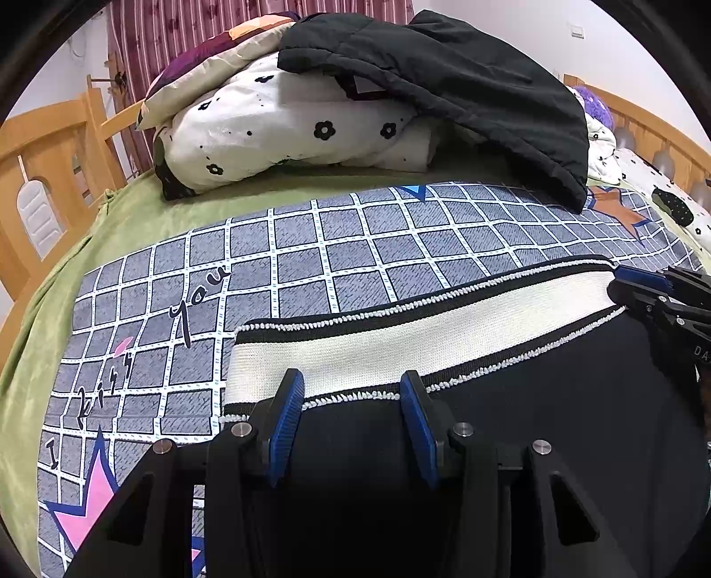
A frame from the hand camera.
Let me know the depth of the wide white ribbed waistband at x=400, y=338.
10.3 cm
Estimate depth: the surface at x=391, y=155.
35.2 cm
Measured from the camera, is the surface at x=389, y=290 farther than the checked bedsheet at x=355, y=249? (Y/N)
N
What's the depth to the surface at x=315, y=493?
8.3 cm
